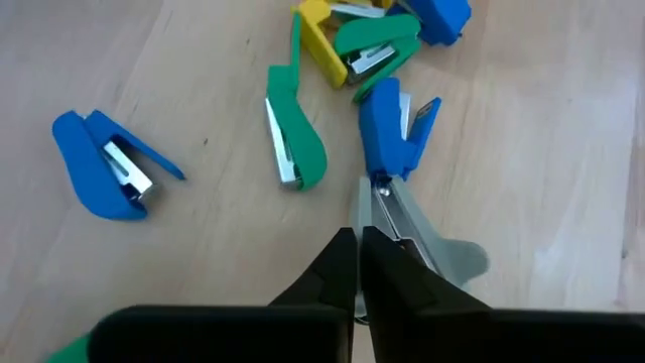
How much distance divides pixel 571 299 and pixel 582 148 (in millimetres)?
68

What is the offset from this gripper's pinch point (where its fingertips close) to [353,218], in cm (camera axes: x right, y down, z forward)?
(0.0, -0.7, 1.1)

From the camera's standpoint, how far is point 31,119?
0.112 m

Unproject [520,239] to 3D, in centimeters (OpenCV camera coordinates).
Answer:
(8.2, 2.3, 13.6)

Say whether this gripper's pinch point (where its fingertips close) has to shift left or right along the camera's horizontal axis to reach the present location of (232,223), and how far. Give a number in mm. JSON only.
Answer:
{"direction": "left", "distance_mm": 44}

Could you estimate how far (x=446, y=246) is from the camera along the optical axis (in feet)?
0.393

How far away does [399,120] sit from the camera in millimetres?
125

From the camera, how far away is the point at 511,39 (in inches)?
5.93

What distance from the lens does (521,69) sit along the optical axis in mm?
149

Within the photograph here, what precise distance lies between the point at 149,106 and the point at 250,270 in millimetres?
71

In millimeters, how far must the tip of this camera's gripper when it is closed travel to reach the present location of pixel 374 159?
34

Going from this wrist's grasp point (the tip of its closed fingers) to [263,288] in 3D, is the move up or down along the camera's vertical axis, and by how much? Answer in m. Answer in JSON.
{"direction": "down", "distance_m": 0.018}

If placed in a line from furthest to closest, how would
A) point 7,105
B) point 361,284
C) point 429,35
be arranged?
point 429,35 > point 7,105 > point 361,284

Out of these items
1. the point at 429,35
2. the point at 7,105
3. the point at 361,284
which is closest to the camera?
the point at 361,284

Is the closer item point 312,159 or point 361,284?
point 361,284

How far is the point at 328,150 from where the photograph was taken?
12.8 centimetres

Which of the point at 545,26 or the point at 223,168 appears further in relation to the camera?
the point at 545,26

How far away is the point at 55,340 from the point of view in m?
0.104

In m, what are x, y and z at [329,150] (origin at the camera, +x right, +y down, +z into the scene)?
(0.001, -0.013, 0.128)

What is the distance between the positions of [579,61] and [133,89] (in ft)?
0.652

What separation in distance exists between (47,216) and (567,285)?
0.659ft

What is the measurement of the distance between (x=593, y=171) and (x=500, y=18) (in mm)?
83

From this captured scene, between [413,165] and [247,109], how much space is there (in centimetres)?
6.7

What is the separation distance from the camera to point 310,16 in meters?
0.126

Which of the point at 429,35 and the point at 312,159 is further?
the point at 429,35

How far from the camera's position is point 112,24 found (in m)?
0.122

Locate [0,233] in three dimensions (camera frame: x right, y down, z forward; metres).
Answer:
(-0.106, 0.016, 0.105)
